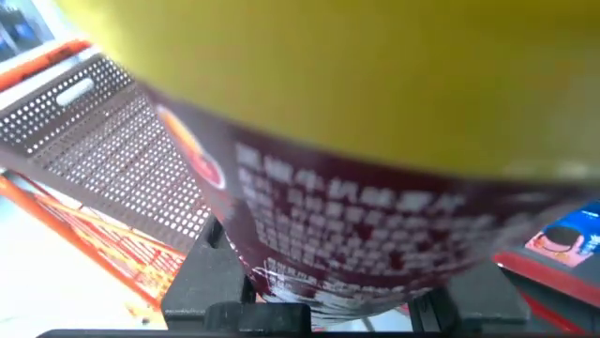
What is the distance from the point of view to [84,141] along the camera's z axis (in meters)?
0.515

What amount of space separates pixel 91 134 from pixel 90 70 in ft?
0.388

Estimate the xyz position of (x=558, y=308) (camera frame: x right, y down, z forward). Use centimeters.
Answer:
(67.7, 35.3, 80.8)

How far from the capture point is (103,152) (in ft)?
1.651

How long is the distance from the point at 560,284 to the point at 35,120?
3.738ft

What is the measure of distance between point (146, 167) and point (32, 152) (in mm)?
200

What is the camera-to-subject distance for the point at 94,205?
43.2cm

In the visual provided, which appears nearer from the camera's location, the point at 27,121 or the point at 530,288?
the point at 27,121

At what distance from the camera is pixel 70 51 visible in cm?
54.2

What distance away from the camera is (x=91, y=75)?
21.53 inches

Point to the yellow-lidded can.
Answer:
(365,234)

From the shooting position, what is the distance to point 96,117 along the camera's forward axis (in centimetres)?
54.4

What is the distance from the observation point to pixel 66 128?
53.2 centimetres

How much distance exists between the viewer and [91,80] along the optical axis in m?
0.550

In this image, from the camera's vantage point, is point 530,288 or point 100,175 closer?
point 100,175

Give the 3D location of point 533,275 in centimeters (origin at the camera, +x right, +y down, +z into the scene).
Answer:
(57.4, 25.0, 75.4)

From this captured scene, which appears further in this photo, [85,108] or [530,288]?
[530,288]

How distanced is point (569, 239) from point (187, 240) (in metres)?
0.812
